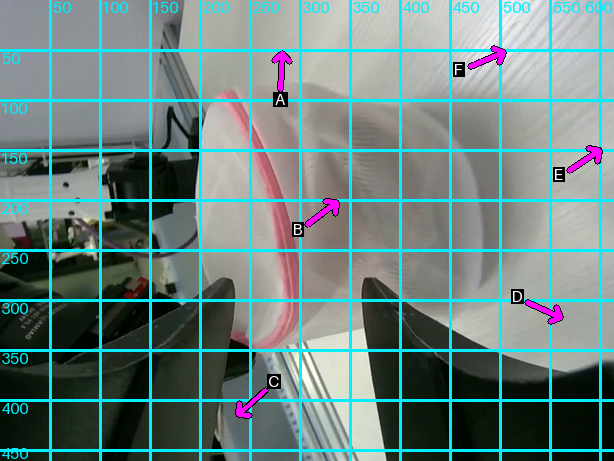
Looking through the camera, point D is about 193 millimetres away.
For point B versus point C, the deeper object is point C.
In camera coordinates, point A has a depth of 364 millimetres.
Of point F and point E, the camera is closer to point E.
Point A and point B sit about 259 millimetres from each other.
